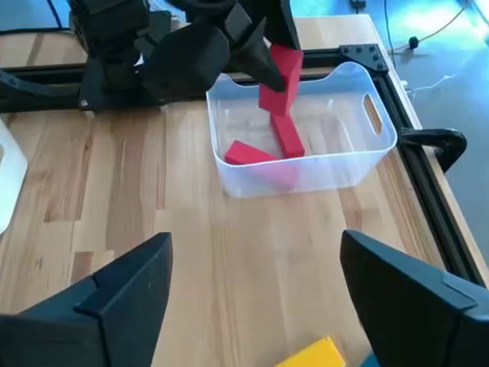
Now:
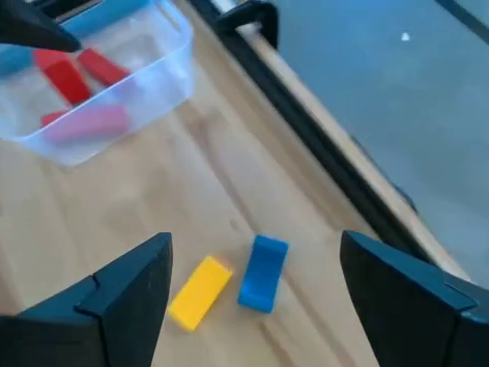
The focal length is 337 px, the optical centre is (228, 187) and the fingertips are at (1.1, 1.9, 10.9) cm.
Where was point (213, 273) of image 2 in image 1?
[328, 354]
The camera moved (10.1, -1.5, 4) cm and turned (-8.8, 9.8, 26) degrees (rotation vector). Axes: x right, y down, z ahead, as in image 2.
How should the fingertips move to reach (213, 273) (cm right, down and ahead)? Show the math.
Match in image 1: (328, 354)
Lens distortion: small
Corrected for the turn = (328, 354) rotated by (8.8, -9.8, -26) degrees = (312, 247)
Disparity in x = 312 − 213 = 99 px
Pixels from centre = 312 − 228 = 84 px
Depth = (focal length × move right − pixels from centre × move ahead) / disparity = (337 × 10.1 − 84 × 4) / 99 = (3403.7 − 336) / 99 = 3067.7 / 99 = 31.0 cm
Right of the camera = (x − centre x) × depth / focal length = (213 − 228) × 31.0 / 337 = -1.4 cm
Down from the camera = (y − centre y) × depth / focal length = (273 − 187) × 31.0 / 337 = 7.9 cm
From the fingertips = (right, down, depth) − fingertips = (-1.4, 7.9, 31.0) − (1.1, 1.9, 10.9) = (-2.5, 6.0, 20.1) cm
Is that point where the fingertips would close? no
